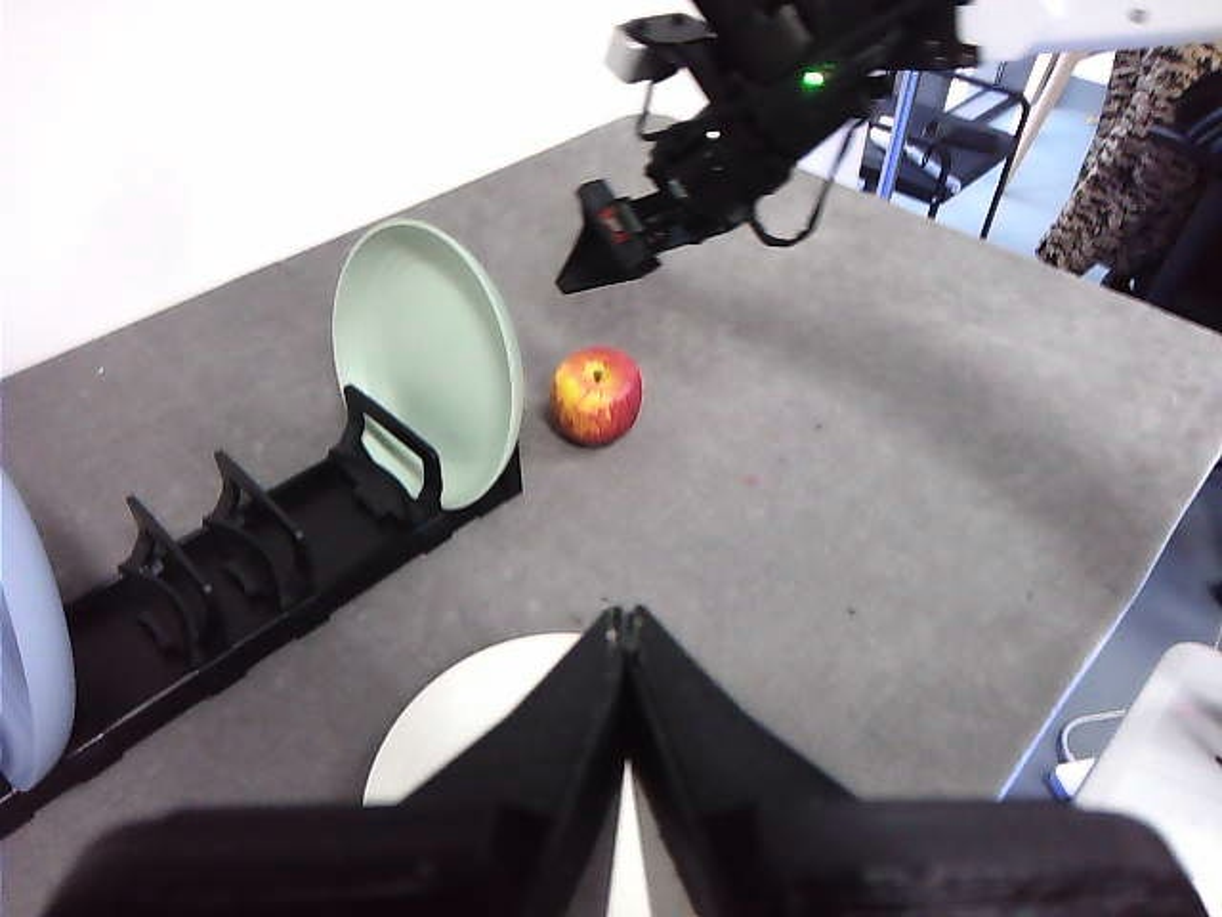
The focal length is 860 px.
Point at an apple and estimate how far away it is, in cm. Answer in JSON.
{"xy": [596, 381], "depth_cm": 65.9}
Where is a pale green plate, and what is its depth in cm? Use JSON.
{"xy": [422, 329], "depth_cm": 62.0}
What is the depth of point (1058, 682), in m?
0.55
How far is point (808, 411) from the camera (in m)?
0.72
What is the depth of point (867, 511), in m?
0.65
